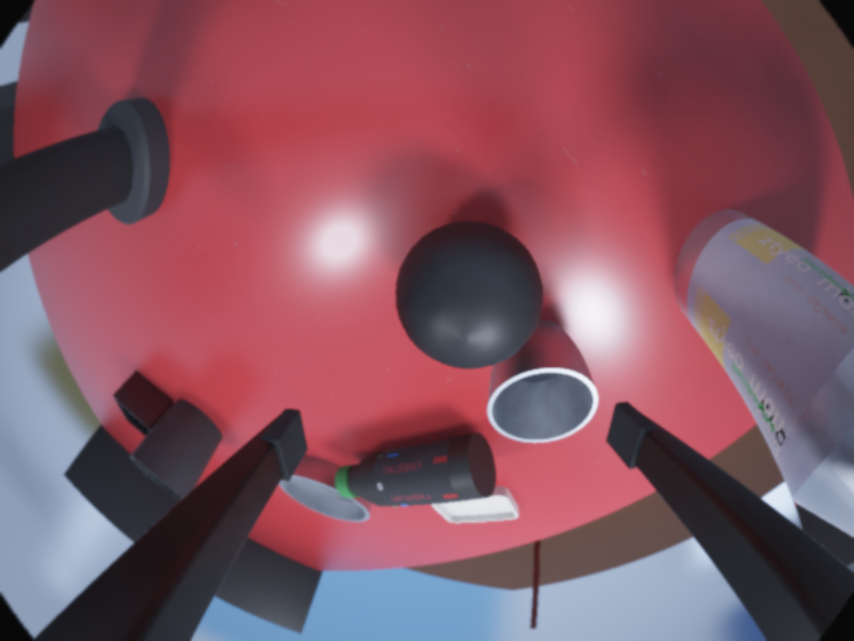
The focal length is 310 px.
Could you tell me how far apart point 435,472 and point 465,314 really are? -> Approximately 5.3in
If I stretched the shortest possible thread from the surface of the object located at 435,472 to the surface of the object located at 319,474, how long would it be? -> Approximately 0.7in
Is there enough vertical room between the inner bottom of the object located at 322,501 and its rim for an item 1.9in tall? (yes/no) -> No
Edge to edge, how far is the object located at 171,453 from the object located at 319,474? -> Approximately 3.8in
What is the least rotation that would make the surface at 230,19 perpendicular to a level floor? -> Approximately 90 deg
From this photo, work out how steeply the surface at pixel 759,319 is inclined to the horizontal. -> Approximately 90 deg
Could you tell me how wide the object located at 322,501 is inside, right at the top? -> Approximately 3.8in
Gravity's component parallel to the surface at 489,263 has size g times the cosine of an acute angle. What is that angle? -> Approximately 40 deg
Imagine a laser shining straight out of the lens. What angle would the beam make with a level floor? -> Approximately 55 deg
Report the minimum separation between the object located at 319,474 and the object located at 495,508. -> Approximately 2.5in
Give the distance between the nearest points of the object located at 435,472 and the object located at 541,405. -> Approximately 1.8in
